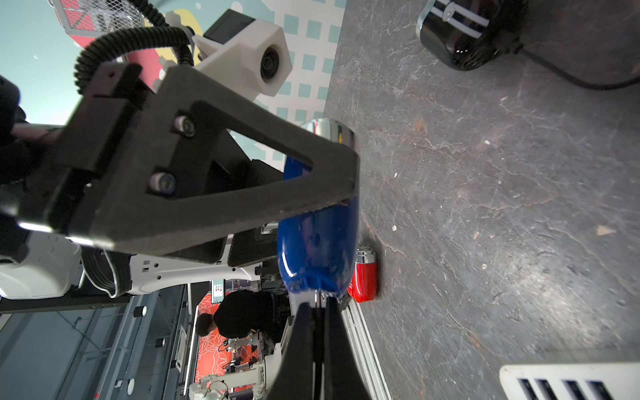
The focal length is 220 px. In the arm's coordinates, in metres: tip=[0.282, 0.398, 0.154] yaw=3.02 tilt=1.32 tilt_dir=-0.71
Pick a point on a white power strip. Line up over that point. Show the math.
White power strip: at (570, 388)
Going straight down, the gripper lands at: (538, 291)
Offset right in the picture ≈ 0.026 m
Offset up in the picture ≈ -0.029 m
Picture right, in the arm's axes = (cos(yaw), sin(yaw)) = (cos(3.02), sin(3.02)) = (-0.993, 0.121)
Picture up, in the arm's axes = (-sin(yaw), cos(yaw)) = (-0.121, -0.993)
Move = offset right * picture right + offset up * picture up = 0.026 * (-0.993, 0.121) + (-0.029) * (-0.121, -0.993) = (-0.022, 0.032) m
New position = tip + move = (0.282, 0.398) + (-0.022, 0.032) = (0.260, 0.430) m
Distance to move = sqrt((-0.022)^2 + 0.032^2) = 0.039 m
Lined up before moving (within 0.02 m)? 0.039 >= 0.02, so no
